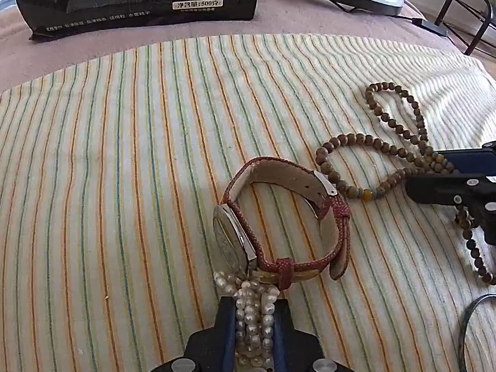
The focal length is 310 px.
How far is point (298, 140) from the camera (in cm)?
17.0
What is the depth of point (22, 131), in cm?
15.0
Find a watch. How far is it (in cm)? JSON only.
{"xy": [238, 242], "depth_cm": 11.7}
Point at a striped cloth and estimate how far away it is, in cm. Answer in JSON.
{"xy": [81, 256], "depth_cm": 12.3}
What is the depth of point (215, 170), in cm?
15.3
